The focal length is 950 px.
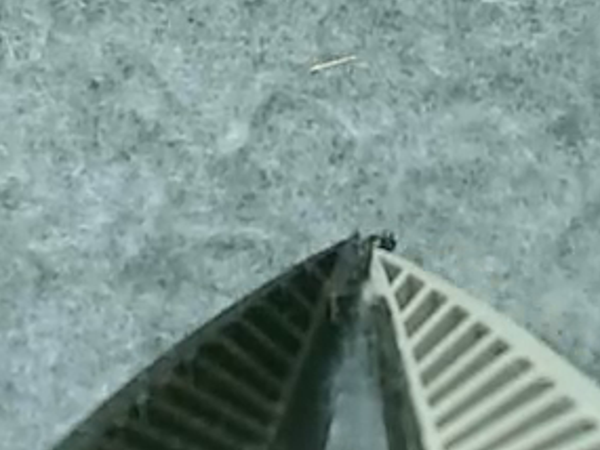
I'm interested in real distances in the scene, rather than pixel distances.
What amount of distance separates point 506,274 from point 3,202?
79 mm

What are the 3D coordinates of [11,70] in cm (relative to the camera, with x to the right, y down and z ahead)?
(-4.6, -2.5, 15.4)

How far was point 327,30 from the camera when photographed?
0.141 metres

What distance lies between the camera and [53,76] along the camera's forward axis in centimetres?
15.2

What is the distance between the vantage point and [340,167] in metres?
0.141

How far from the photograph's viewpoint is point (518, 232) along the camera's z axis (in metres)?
0.134

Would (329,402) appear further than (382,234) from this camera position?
No

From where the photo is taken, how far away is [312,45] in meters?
0.142

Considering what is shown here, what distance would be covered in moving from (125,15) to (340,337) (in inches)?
2.51

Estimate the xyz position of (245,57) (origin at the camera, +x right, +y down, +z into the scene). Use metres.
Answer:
(-0.008, -0.025, 0.144)

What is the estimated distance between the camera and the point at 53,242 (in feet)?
0.500

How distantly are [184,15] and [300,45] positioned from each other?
1.9 centimetres

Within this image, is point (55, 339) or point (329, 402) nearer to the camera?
point (329, 402)

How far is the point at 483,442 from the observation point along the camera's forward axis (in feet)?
0.307

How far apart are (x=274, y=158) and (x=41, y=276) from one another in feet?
0.135

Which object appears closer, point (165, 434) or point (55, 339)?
point (165, 434)

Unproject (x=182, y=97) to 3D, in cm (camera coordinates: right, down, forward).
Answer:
(-1.8, -2.0, 14.7)

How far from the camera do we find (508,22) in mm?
134

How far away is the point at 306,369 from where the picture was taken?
109 millimetres

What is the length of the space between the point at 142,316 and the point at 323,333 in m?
0.042

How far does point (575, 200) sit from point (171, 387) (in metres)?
0.062
